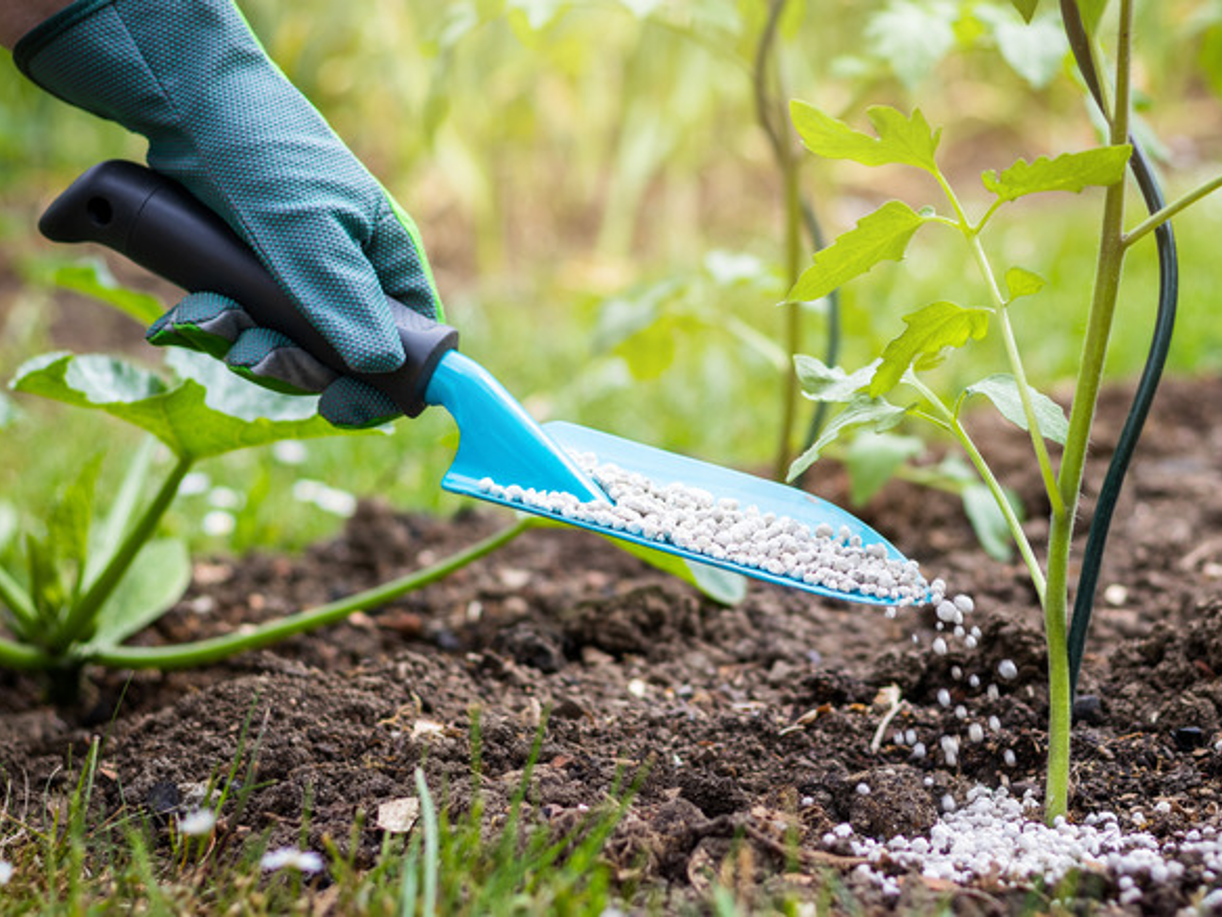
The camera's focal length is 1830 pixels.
the black trowel handle depth from viewpoint:
65 centimetres
sensor-to-green plant stem at (304, 618) distance:
74 centimetres
sensor-to-green leaf at (180, 403) distance:
70 centimetres
point (997, 664) depth value:
70 centimetres
measured depth of point (298, 260):
64 centimetres
